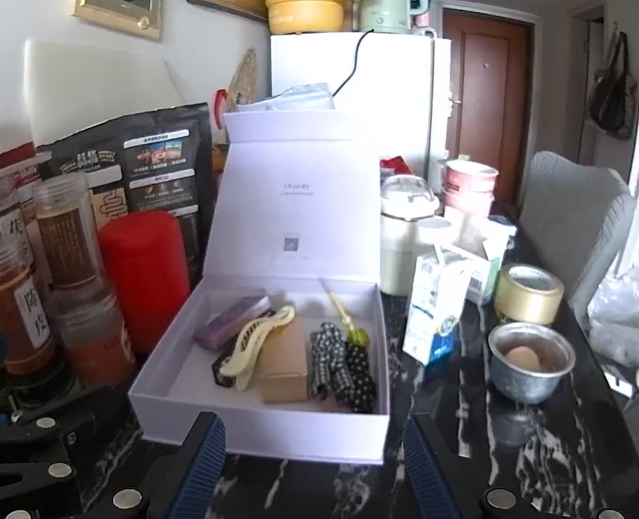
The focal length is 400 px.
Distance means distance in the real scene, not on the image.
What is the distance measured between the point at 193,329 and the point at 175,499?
39.5 centimetres

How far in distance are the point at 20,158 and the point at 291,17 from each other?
0.86 metres

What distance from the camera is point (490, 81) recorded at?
3.39 meters

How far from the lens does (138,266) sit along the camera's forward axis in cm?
38.9

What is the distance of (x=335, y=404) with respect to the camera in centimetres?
35.9

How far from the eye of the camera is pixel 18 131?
399 mm

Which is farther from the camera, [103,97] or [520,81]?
[520,81]

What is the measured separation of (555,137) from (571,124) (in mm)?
270

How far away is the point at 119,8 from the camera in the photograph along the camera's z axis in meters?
0.51

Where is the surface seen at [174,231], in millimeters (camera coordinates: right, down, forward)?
(-160, -34, 420)

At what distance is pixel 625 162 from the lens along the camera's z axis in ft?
5.15

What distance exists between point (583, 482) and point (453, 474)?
0.31 metres

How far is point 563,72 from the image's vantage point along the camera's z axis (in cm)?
254.1

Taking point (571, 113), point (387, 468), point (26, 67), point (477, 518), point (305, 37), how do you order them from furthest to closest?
point (571, 113) > point (305, 37) > point (26, 67) > point (387, 468) > point (477, 518)

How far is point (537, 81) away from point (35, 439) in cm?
405.6

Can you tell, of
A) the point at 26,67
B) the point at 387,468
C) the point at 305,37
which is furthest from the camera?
the point at 305,37

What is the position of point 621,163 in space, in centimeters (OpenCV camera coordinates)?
(158.1, -57.4, 160.4)

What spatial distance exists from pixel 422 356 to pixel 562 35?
3471 mm

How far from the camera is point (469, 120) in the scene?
11.841 feet

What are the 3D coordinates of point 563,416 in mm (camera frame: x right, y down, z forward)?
(264, 158, 341)

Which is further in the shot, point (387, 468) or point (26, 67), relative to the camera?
point (26, 67)

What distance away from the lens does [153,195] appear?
0.48 m

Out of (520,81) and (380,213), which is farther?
(520,81)
